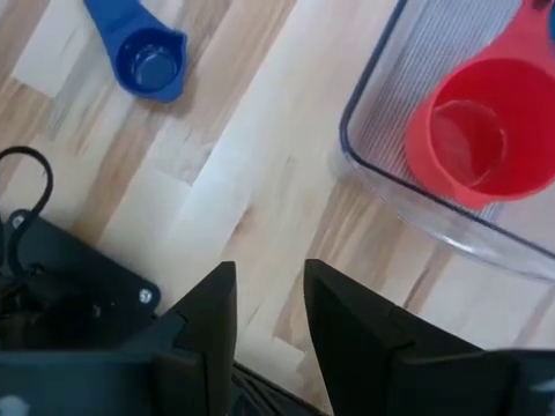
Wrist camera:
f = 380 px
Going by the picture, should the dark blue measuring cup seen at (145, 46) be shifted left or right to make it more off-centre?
Left
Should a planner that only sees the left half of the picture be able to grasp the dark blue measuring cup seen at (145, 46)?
Yes
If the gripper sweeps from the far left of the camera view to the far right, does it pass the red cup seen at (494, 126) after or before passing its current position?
After
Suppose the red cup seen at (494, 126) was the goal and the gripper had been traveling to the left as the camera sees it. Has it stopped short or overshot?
Overshot
